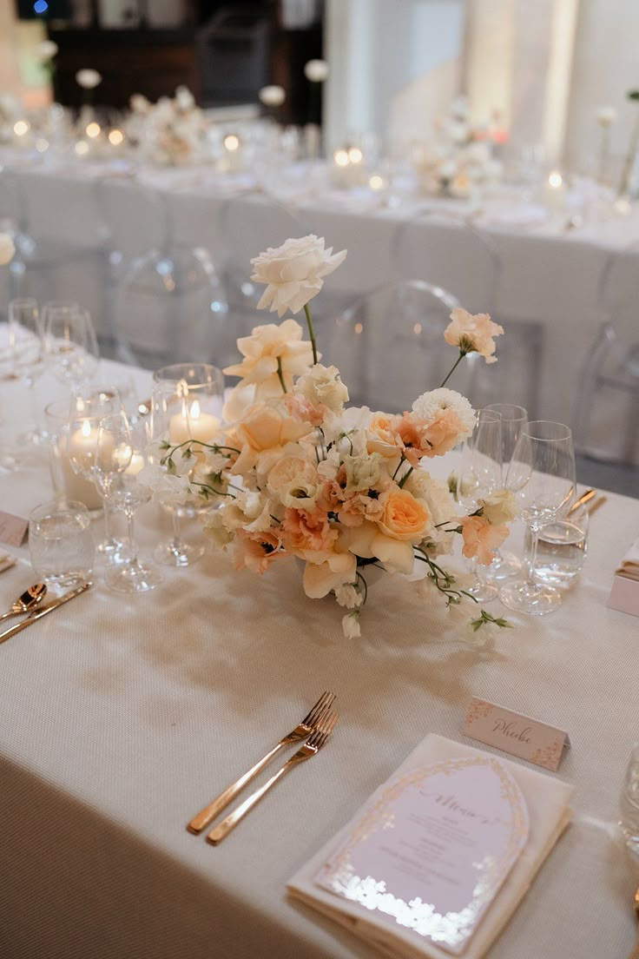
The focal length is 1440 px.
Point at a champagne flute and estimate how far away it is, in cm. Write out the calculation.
Location: (539, 503)
Opposite edges: (528, 611), (547, 420)
Size in the image = √((547 − 528)² + (611 − 420)²) = 192 px
True size ≈ 20.8 cm
Distance = focal length × true size ÷ size in the image = 1440 × 20.8 ÷ 192 = 156.0 cm
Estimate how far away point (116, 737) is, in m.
1.397
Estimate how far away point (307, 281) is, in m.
1.446
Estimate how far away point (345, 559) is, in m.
1.459
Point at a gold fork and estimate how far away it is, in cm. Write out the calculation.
Location: (261, 763)
Opposite edges: (188, 831), (334, 695)
Size in the image = √((334 − 188)² + (831 − 695)²) = 200 px
True size ≈ 18.6 cm
Distance = focal length × true size ÷ size in the image = 1440 × 18.6 ÷ 200 = 133.9 cm
